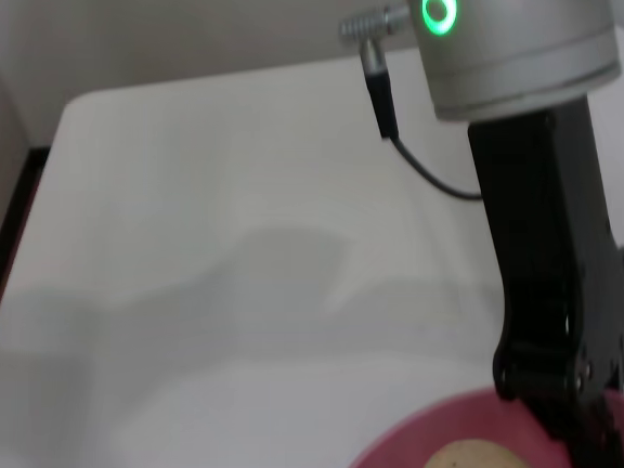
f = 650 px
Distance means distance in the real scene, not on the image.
### How distant is the spot at pixel 70,255 from the spot at pixel 356,206?
21.2 centimeters

### Who's closer to the camera, the spot at pixel 185,421 or the spot at pixel 356,206?
the spot at pixel 185,421

### what depth is the spot at pixel 121,202 at
52.5 centimeters

### How much distance separates the camera from the spot at pixel 70,255?
48.5 centimeters

### How much distance separates the camera from the spot at pixel 210,446?
35.5 centimeters

### Tell me if the spot at pixel 204,276 is nearer to the camera than 33 centimeters. Yes or no?
no

### Distance of the spot at pixel 353,390 from the lens?
36.9 centimeters

